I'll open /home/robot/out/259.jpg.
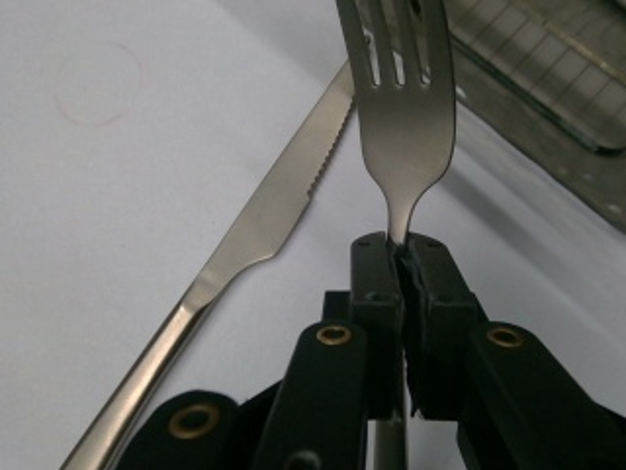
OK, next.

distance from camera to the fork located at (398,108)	95 mm
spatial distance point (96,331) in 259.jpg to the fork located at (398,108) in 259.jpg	140 mm
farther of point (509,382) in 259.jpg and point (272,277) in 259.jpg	Point (272,277) in 259.jpg
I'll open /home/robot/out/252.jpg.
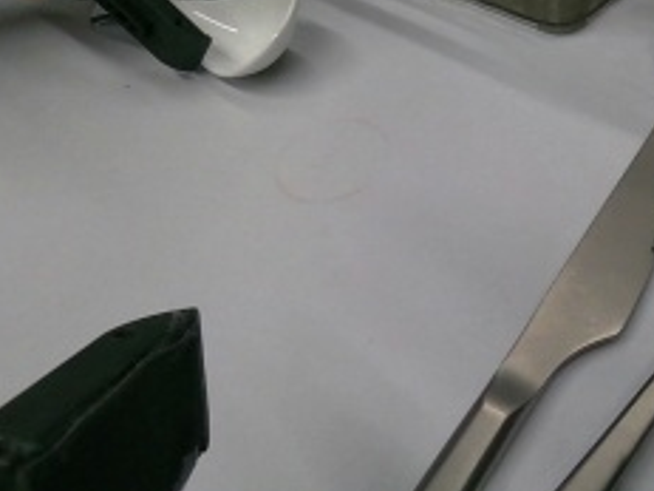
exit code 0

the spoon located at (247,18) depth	253 mm
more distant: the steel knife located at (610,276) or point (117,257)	Point (117,257)
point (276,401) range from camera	156 mm
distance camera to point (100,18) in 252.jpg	310 mm
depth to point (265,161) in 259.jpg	170 mm
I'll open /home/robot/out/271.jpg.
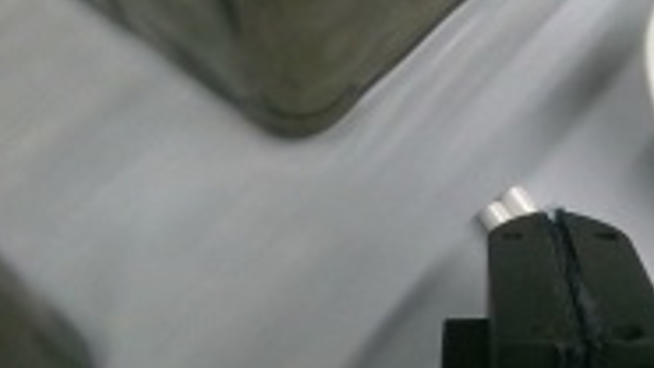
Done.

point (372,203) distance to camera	122 mm
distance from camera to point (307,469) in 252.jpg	142 mm
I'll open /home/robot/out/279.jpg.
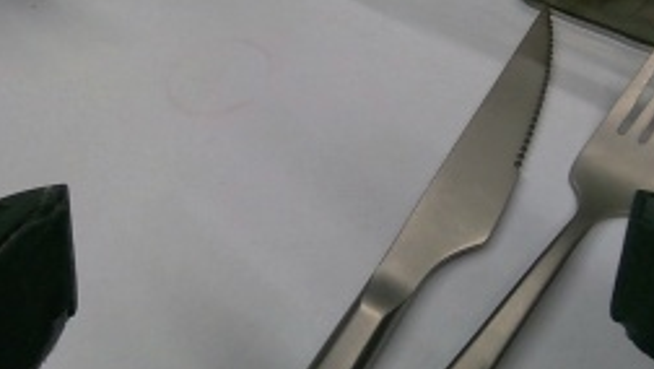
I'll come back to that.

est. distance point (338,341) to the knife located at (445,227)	42 mm
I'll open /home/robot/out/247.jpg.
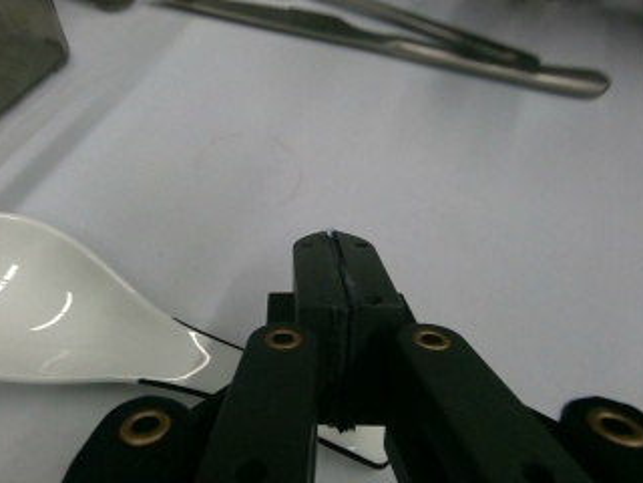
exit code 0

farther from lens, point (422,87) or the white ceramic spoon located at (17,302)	Point (422,87)
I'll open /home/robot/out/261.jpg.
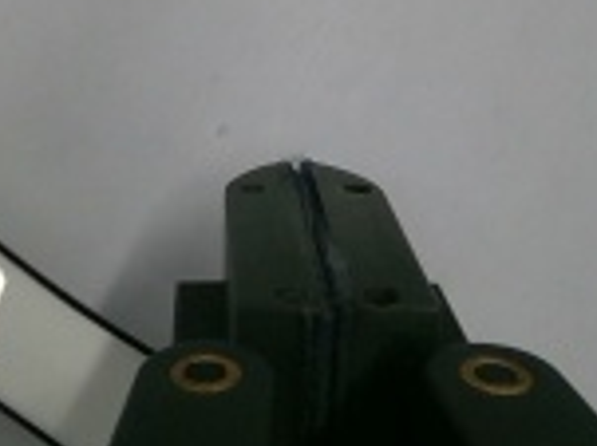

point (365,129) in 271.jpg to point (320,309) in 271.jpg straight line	32 mm
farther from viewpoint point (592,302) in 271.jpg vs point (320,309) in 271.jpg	Point (320,309) in 271.jpg
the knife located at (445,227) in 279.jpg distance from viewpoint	154 mm
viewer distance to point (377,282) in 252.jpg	170 mm
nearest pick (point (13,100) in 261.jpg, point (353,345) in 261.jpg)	Point (353,345) in 261.jpg
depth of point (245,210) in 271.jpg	124 mm
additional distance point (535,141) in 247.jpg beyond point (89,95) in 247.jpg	28 mm
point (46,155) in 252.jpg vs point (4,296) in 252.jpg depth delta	43 mm
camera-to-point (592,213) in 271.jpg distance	117 mm
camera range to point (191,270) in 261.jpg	112 mm
